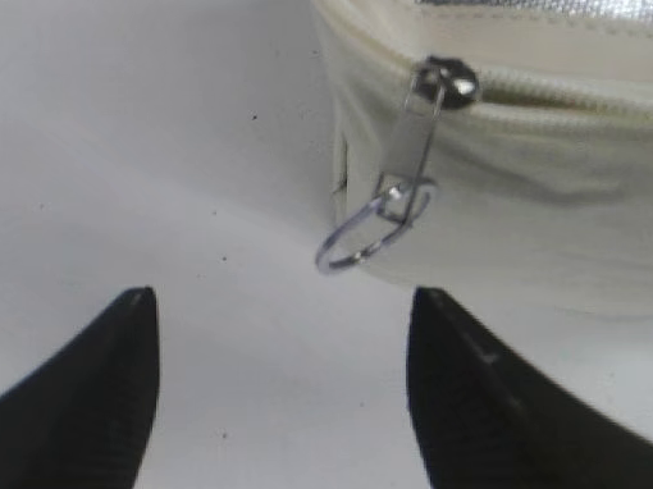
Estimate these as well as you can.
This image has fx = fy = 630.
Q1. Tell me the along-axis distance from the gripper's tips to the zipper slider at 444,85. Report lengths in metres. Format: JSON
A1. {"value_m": 0.011}

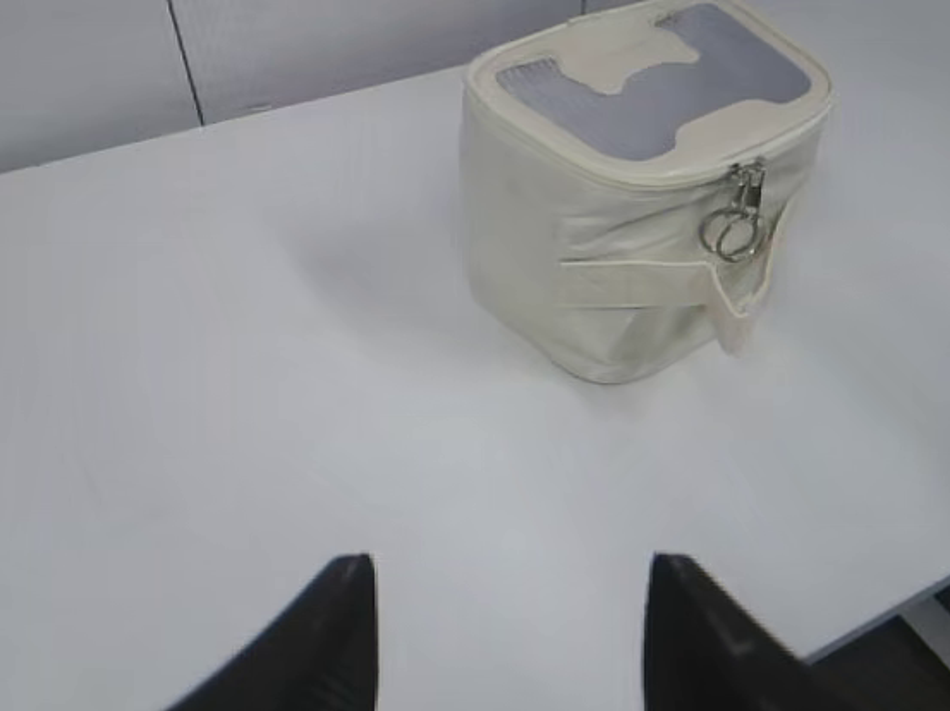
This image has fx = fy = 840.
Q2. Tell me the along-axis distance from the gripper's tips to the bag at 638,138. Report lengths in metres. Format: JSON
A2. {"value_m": 0.326}

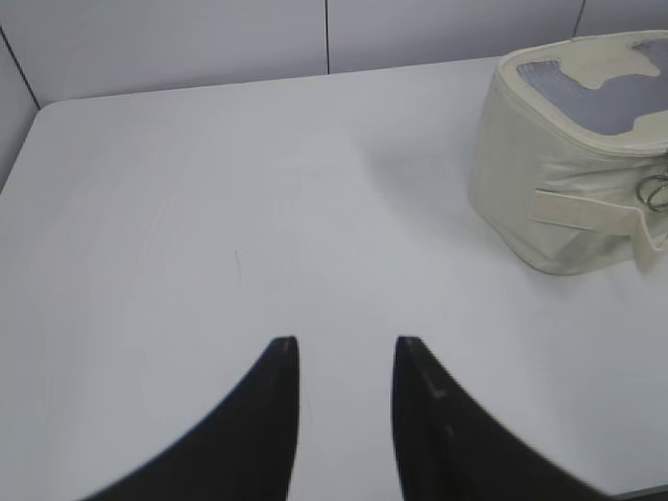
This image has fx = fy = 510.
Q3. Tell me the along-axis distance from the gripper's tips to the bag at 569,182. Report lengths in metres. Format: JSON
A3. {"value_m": 0.280}

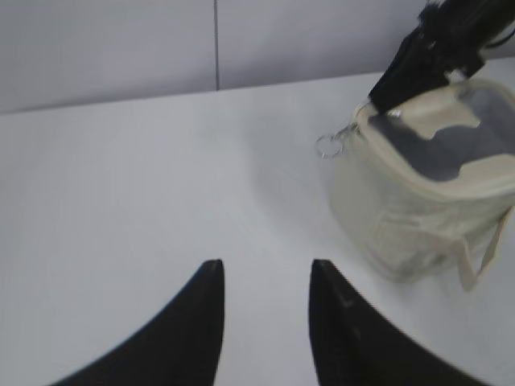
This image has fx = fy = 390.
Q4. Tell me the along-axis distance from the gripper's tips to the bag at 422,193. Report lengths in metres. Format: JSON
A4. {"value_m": 0.221}

